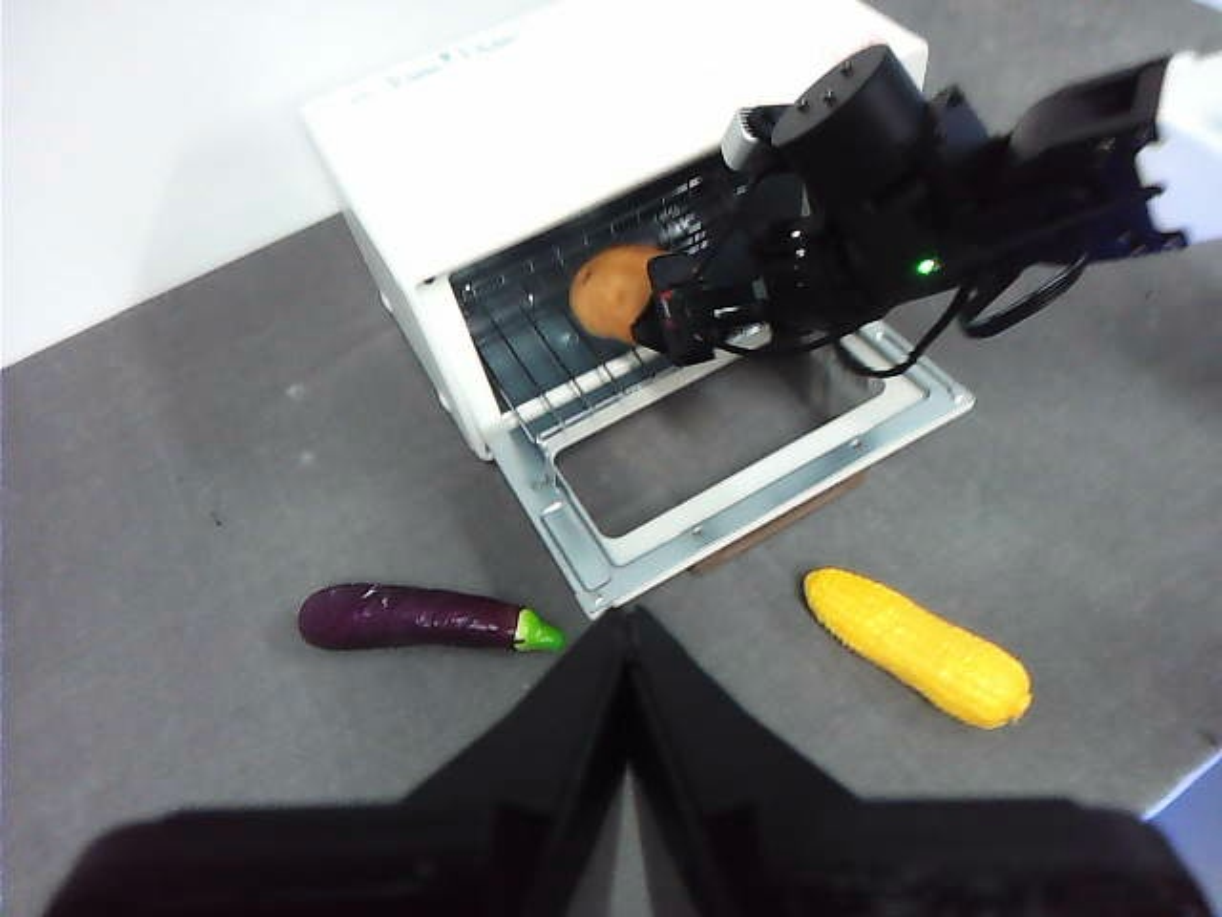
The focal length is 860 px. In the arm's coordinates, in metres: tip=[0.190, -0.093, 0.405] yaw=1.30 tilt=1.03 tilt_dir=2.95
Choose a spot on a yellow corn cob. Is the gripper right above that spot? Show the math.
Yellow corn cob: pixel (917, 648)
Spot straight below the gripper: below the picture
Error right in the picture ≈ 0.119 m
Error up in the picture ≈ 0.167 m
Picture right, in the arm's axes = (cos(yaw), sin(yaw)) = (cos(1.30), sin(1.30)) = (0.267, 0.964)
Picture up, in the arm's axes = (-sin(yaw), cos(yaw)) = (-0.964, 0.267)
Move = error right * picture right + error up * picture up = 0.119 * (0.267, 0.964) + 0.167 * (-0.964, 0.267) = (-0.129, 0.159) m
New position = tip + move = (0.190, -0.093) + (-0.129, 0.159) = (0.061, 0.066) m
Distance to move = sqrt((-0.129)^2 + 0.159^2) = 0.205 m
Lined up (within 0.02 m)? 0.205 >= 0.02, so no
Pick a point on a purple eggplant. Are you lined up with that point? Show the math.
Purple eggplant: pixel (413, 616)
Spot straight below the gripper: below the picture
Error right in the picture ≈ -0.179 m
Error up in the picture ≈ 0.207 m
Picture right, in the arm's axes = (cos(yaw), sin(yaw)) = (cos(1.30), sin(1.30)) = (0.267, 0.964)
Picture up, in the arm's axes = (-sin(yaw), cos(yaw)) = (-0.964, 0.267)
Move = error right * picture right + error up * picture up = -0.179 * (0.267, 0.964) + 0.207 * (-0.964, 0.267) = (-0.247, -0.117) m
New position = tip + move = (0.190, -0.093) + (-0.247, -0.117) = (-0.057, -0.210) m
Distance to move = sqrt((-0.247)^2 + (-0.117)^2) = 0.273 m
Lined up (within 0.02 m)? 0.273 >= 0.02, so no
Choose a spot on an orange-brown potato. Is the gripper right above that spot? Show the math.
Orange-brown potato: pixel (615, 293)
Spot straight below the gripper: below the picture
Error right in the picture ≈ -0.037 m
Error up in the picture ≈ 0.358 m
Picture right, in the arm's axes = (cos(yaw), sin(yaw)) = (cos(1.30), sin(1.30)) = (0.267, 0.964)
Picture up, in the arm's axes = (-sin(yaw), cos(yaw)) = (-0.964, 0.267)
Move = error right * picture right + error up * picture up = -0.037 * (0.267, 0.964) + 0.358 * (-0.964, 0.267) = (-0.355, 0.060) m
New position = tip + move = (0.190, -0.093) + (-0.355, 0.060) = (-0.165, -0.033) m
Distance to move = sqrt((-0.355)^2 + 0.060^2) = 0.360 m
Lined up (within 0.02 m)? 0.360 >= 0.02, so no
